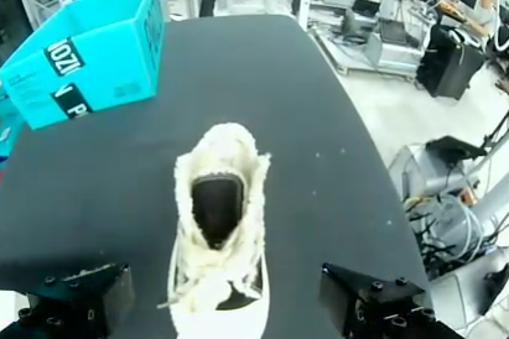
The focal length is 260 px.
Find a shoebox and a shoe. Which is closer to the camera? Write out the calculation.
Shoebox: pixel (91, 58), depth ≈ 35.0 cm
Shoe: pixel (218, 278), depth ≈ 19.4 cm
Compare the depths: 19.4 < 35.0
Closer: shoe
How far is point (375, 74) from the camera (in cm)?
174.0
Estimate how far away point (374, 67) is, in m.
1.644
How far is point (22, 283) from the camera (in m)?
0.256
